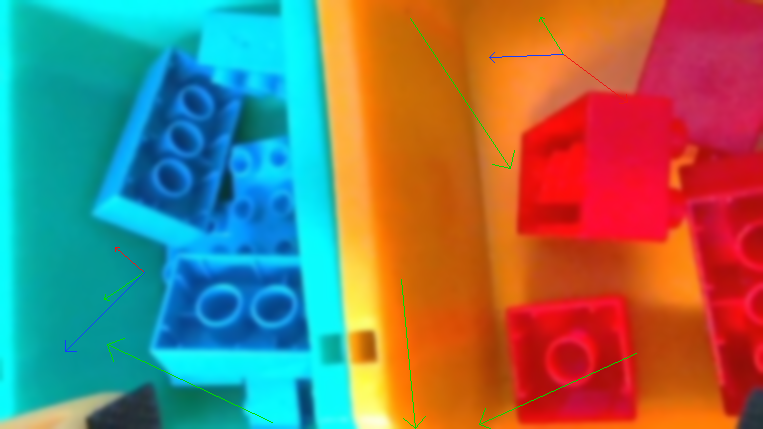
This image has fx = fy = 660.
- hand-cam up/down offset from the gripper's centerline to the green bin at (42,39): 22 millimeters up
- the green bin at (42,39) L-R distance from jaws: 129 millimeters to the left
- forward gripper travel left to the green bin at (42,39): 141 millimeters
